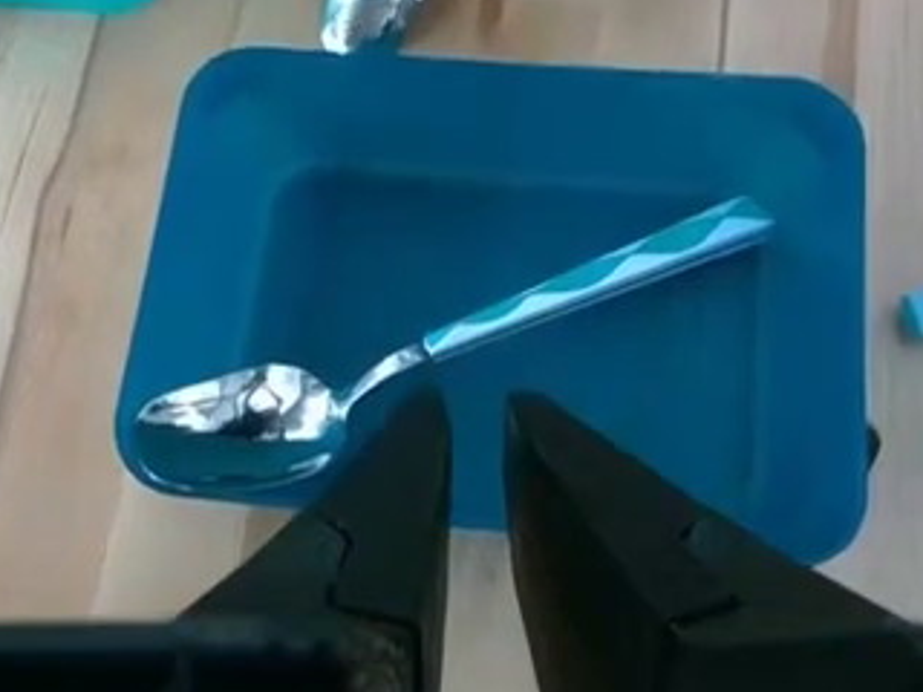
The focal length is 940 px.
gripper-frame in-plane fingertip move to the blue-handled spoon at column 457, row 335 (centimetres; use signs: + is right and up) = 1, -5
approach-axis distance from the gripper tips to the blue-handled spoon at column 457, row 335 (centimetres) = 15
